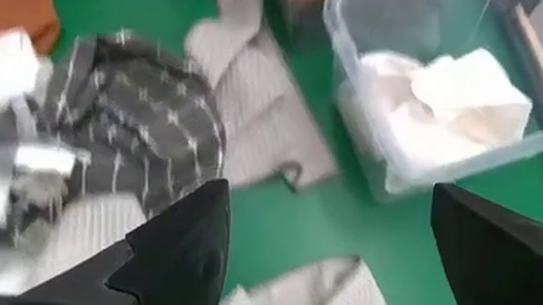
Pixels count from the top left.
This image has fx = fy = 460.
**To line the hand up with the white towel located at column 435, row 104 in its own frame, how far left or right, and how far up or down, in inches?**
4.2 right and 2.5 down

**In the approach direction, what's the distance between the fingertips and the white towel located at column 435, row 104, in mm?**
261

